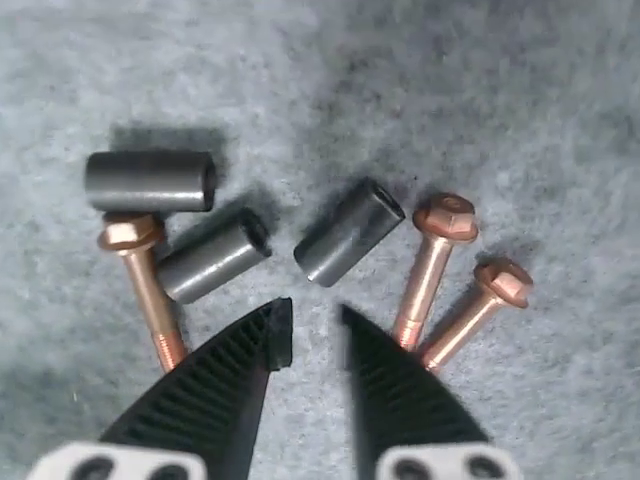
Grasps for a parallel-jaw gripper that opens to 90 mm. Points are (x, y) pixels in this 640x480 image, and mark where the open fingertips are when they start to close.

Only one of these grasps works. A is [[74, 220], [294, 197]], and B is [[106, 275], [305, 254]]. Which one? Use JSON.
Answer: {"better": "A", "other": "blocked"}

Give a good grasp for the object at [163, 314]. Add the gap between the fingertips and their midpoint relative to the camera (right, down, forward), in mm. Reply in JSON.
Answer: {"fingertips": [[89, 237], [290, 207]], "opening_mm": 69, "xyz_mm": [-47, -6, 150]}

